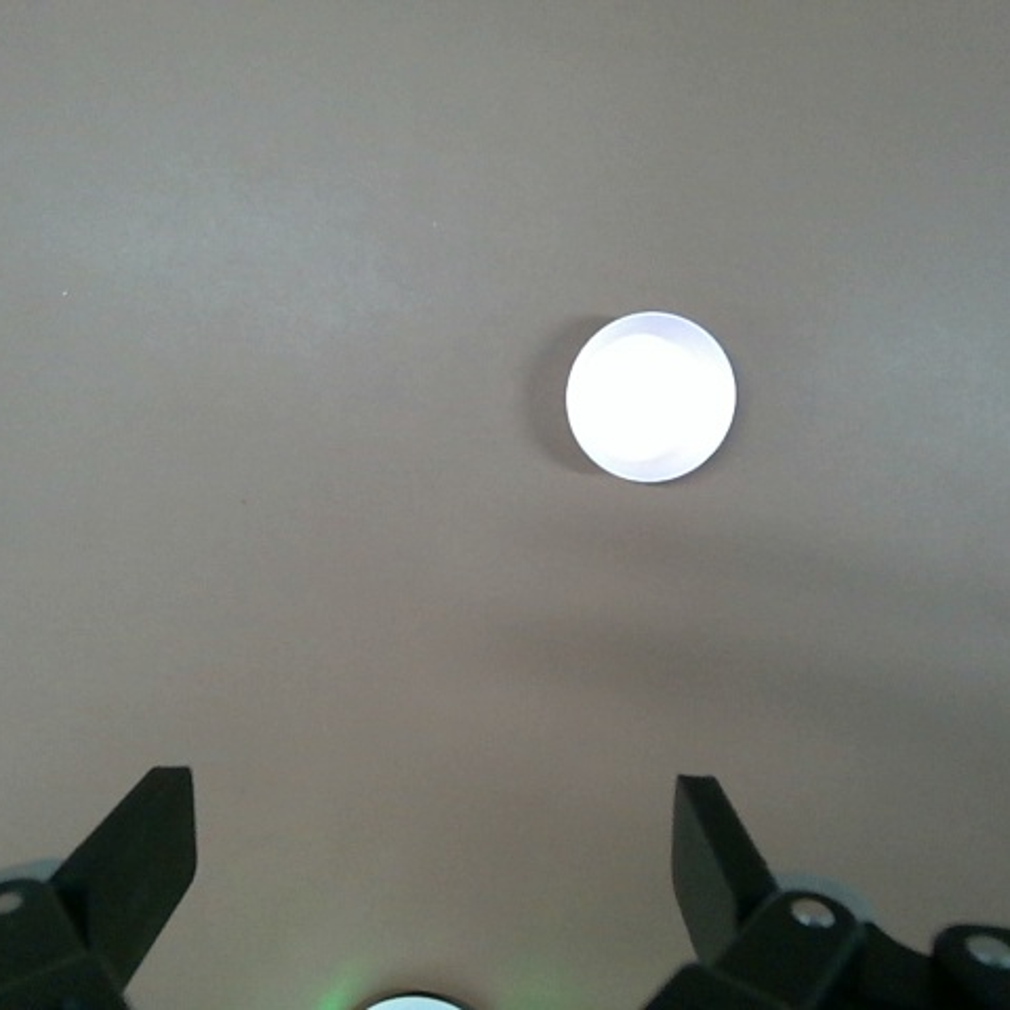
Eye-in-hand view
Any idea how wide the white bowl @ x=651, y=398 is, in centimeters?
approximately 12.1 centimeters
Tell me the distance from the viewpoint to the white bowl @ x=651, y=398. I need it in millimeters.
approximately 615 millimeters
